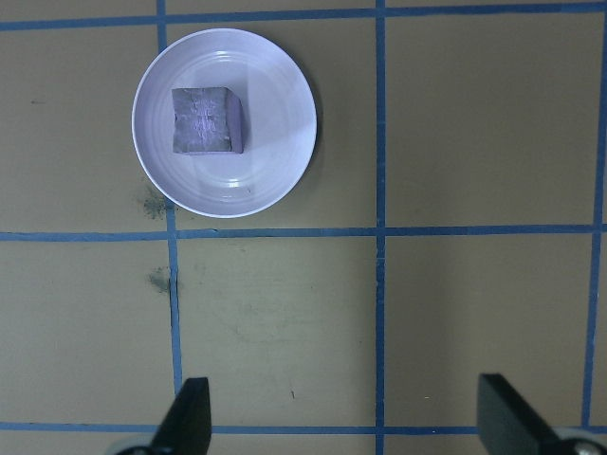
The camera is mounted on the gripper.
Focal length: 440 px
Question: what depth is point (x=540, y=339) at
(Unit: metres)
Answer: 0.504 m

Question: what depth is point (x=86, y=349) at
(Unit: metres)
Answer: 0.526 m

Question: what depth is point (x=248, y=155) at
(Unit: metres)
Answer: 0.492 m

